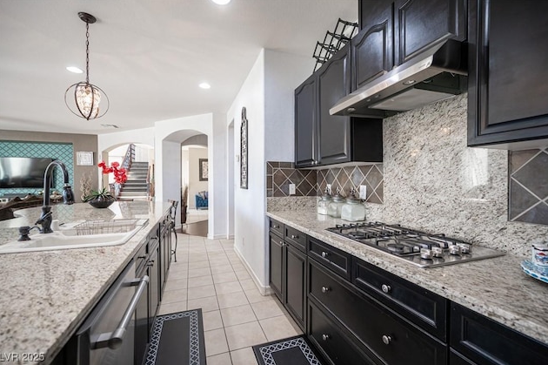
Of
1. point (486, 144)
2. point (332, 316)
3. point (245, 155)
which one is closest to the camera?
point (486, 144)

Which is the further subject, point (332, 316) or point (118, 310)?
point (332, 316)

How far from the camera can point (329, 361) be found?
1.52 m

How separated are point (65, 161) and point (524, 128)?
9.68m

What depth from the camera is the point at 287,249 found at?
2175mm

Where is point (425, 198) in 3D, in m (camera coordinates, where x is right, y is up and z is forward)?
(0.98, -0.10, 1.60)

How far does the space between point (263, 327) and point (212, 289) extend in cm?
94

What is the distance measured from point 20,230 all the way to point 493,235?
7.82 feet

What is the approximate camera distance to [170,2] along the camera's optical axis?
1.99 metres

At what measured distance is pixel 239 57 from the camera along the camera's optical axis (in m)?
2.99

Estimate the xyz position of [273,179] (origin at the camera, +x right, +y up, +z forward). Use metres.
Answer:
(0.00, 0.04, 2.75)

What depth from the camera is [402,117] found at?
1.79 meters

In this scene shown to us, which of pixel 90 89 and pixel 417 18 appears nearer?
pixel 417 18

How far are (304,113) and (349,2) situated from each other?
0.99 m

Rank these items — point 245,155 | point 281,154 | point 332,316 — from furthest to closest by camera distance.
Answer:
point 245,155 > point 281,154 > point 332,316

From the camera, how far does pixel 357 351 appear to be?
1262 mm

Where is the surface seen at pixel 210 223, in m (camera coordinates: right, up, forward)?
(-1.37, -0.88, 5.32)

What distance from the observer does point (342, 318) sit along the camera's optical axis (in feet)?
4.58

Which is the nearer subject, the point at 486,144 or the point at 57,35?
the point at 486,144

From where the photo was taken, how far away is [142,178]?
10742 millimetres

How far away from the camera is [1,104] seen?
4.65m

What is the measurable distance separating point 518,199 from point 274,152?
2.03 meters

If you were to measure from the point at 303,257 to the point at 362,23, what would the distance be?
169 centimetres
